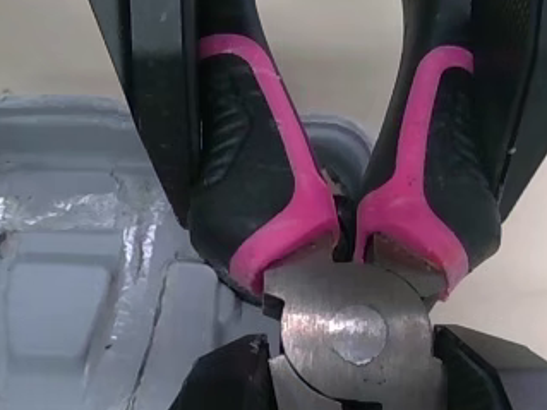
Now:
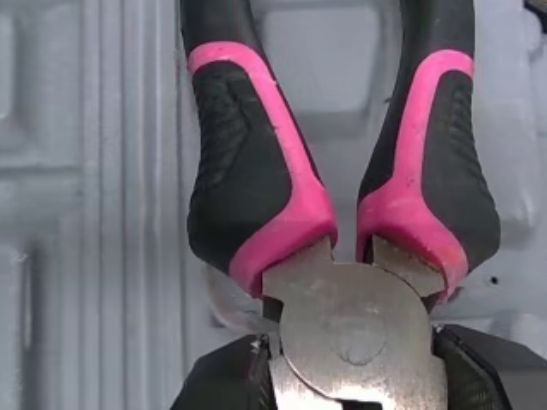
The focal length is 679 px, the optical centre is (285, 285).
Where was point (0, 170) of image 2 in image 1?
out of view
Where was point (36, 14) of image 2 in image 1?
out of view
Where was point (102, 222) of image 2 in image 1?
out of view
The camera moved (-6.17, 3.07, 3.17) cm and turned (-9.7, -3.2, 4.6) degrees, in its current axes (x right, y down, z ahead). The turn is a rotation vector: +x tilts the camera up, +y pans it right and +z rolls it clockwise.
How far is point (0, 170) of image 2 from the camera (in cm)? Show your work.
Same point in image 1: out of view, so can't triangulate
Estimated depth ≈ 15.1 cm
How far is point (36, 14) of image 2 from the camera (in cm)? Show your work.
Same point in image 1: out of view, so can't triangulate
Estimated depth ≈ 15.8 cm
